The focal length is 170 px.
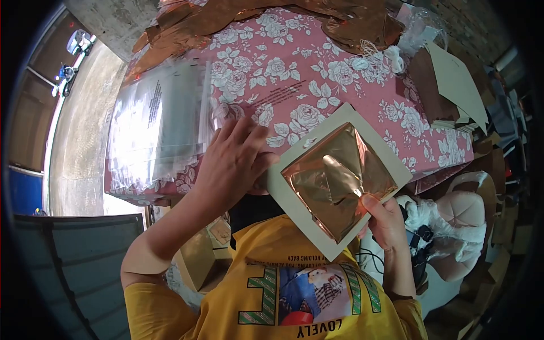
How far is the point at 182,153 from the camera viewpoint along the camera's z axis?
0.269 m

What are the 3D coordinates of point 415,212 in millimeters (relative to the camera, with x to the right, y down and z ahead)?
(545, 186, 493)

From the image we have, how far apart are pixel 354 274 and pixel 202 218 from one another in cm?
21.1

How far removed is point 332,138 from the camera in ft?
0.825

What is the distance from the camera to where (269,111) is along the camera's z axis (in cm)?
27.7

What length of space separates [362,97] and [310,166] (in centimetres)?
16.6

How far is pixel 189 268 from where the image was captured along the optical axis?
70.9 cm

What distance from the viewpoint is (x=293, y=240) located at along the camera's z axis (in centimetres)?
28.0

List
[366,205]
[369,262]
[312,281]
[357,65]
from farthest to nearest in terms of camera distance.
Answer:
[369,262]
[357,65]
[366,205]
[312,281]

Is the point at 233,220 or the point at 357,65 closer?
the point at 357,65

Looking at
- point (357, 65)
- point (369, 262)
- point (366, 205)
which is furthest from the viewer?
point (369, 262)

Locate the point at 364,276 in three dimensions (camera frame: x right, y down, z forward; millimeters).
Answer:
(124, 155, 179)

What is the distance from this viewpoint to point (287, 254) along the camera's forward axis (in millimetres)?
257

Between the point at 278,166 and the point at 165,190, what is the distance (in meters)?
0.209

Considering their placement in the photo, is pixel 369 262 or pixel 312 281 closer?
pixel 312 281

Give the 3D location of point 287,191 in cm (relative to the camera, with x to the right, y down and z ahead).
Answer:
(1.8, 3.8, 24.4)

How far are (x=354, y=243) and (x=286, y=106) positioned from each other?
40.9cm

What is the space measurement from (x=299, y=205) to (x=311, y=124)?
127 mm

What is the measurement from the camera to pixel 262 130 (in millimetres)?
221

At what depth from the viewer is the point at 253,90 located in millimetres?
285

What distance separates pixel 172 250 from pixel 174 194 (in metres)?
0.108

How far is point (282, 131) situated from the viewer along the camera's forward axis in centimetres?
27.0

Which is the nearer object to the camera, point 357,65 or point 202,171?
point 202,171
